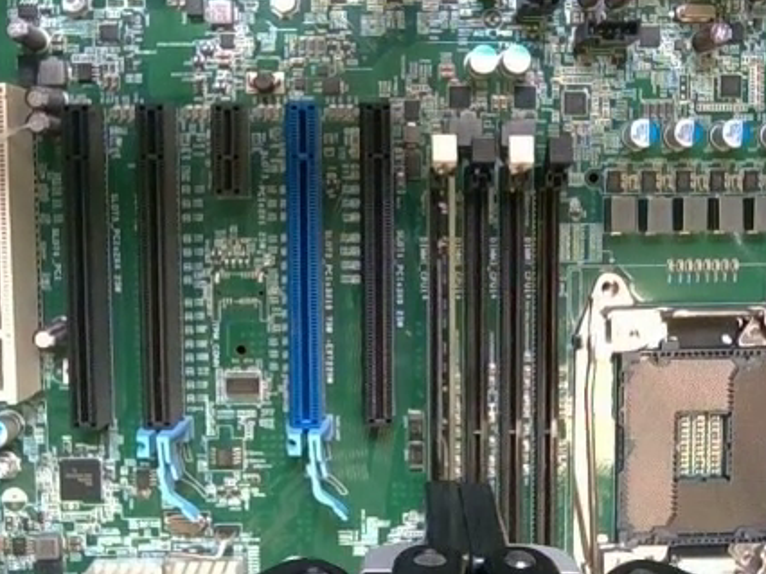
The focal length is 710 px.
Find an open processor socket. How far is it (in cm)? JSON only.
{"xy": [696, 427], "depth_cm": 21.1}
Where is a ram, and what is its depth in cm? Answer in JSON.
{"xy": [475, 339], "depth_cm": 20.8}
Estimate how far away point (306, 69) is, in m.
0.205
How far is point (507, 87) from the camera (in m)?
0.207
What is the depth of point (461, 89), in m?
0.206
